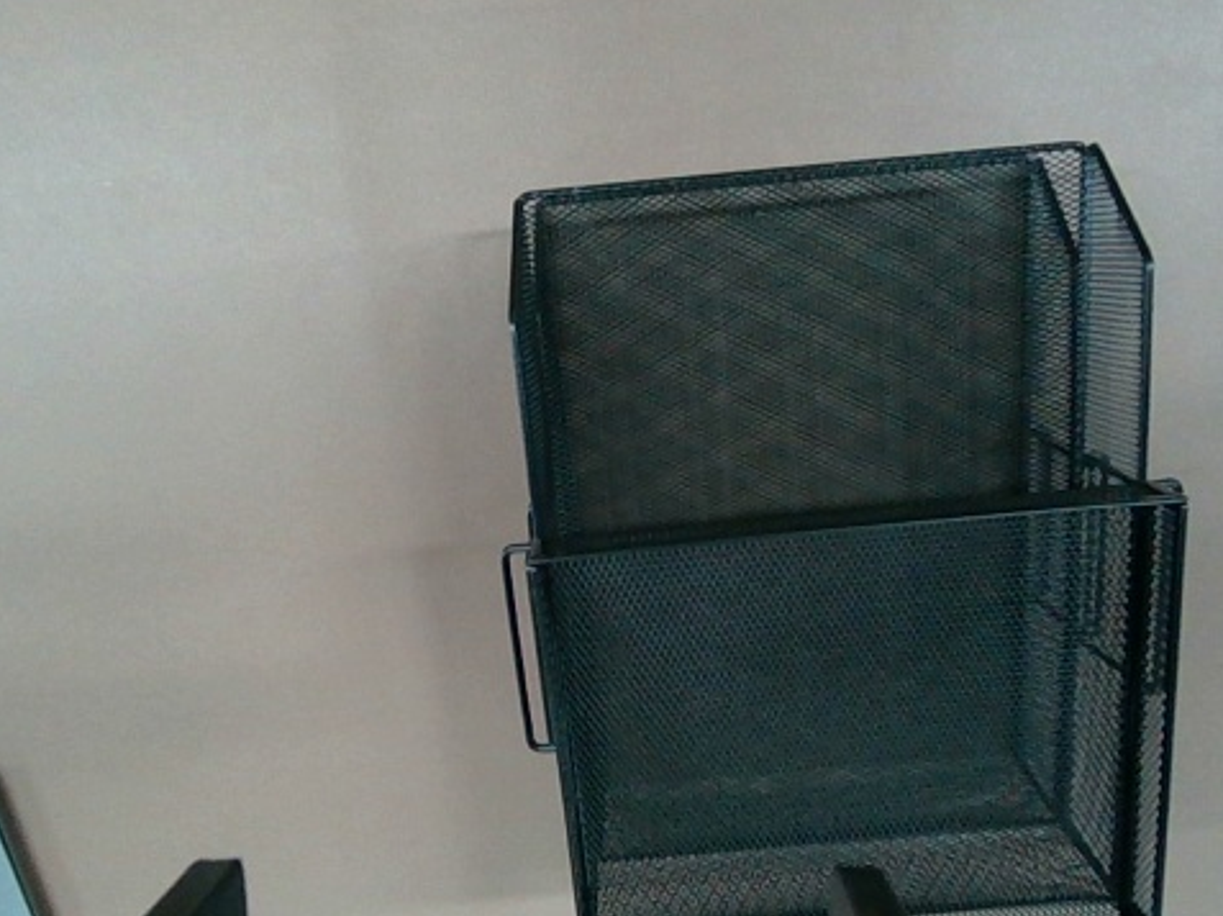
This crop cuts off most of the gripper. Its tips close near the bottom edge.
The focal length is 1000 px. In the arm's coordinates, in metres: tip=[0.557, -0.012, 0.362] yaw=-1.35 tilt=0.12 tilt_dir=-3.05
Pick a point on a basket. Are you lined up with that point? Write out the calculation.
Basket: at (849, 563)
Where the gripper would land: (587, 556)
Gap right in the picture ~ 0.132 m
Gap up in the picture ~ -0.045 m
Picture right, in the arm's axes = (cos(yaw), sin(yaw)) = (cos(-1.35), sin(-1.35)) = (0.219, -0.976)
Picture up, in the arm's axes = (-sin(yaw), cos(yaw)) = (0.976, 0.219)
Move = gap right * picture right + gap up * picture up = 0.132 * (0.219, -0.976) + (-0.045) * (0.976, 0.219) = (-0.015, -0.139) m
New position = tip + move = (0.557, -0.012) + (-0.015, -0.139) = (0.542, -0.151) m
Distance to move = sqrt((-0.015)**2 + (-0.139)**2) = 0.140 m
Lined up (within 0.02 m)? 0.140 >= 0.02, so no
